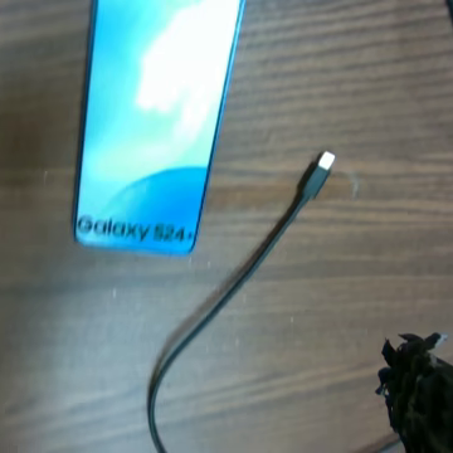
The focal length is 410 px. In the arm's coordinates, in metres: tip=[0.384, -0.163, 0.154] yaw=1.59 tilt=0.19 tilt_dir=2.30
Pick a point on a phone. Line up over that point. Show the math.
Phone: pixel (161, 48)
Spot straight below the gripper: (128, 199)
Offset right in the image ≈ 0.020 m
Offset up in the image ≈ 0.082 m
Image right, in the arm's axes = (cos(yaw), sin(yaw)) = (cos(1.59), sin(1.59)) = (-0.019, 1.000)
Image up, in the arm's axes = (-sin(yaw), cos(yaw)) = (-1.000, -0.019)
Move = offset right × image right + offset up × image up = 0.020 × (-0.019, 1.000) + 0.082 × (-1.000, -0.019) = (-0.082, 0.018) m
New position = tip + move = (0.384, -0.163) + (-0.082, 0.018) = (0.302, -0.145) m
Distance to move = √((-0.082)² + 0.018²) = 0.084 m
Lined up to begin with (within 0.02 m)? 0.084 ≥ 0.02, so no
